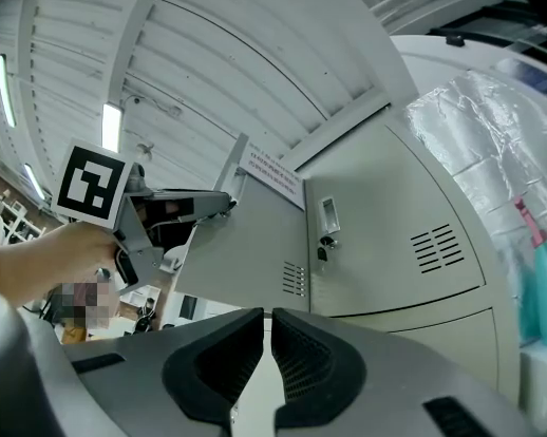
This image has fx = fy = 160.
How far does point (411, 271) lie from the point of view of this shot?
The depth is 0.191 m.
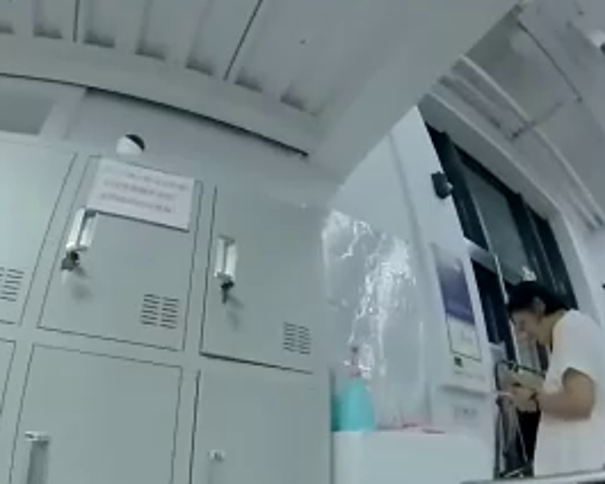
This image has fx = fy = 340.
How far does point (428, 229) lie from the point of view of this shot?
The depth is 2.279 m.
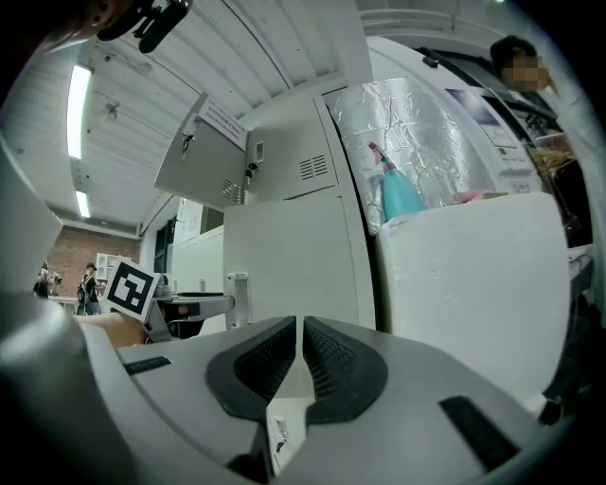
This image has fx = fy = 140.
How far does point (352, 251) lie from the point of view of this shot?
The depth is 0.274 m.
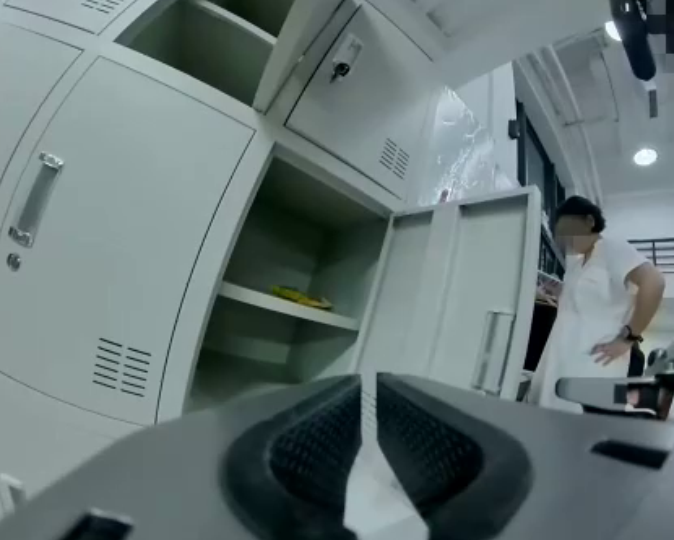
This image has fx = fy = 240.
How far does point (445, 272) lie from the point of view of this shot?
The depth is 0.313 m.
